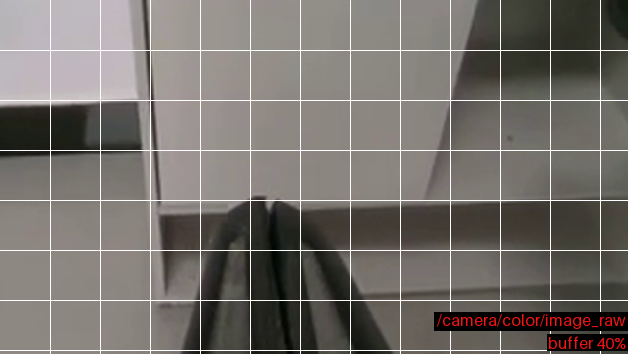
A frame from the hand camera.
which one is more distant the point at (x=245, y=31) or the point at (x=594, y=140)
The point at (x=594, y=140)
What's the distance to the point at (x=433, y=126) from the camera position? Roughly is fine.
69 cm
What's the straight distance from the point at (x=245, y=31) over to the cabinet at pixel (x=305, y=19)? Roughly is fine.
5 cm
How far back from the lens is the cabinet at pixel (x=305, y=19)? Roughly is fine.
61 cm
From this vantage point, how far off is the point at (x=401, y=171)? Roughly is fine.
72 cm
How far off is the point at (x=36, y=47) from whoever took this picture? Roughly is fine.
87 cm
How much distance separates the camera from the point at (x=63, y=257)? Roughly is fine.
83 cm
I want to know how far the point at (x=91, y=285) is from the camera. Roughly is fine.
80 cm
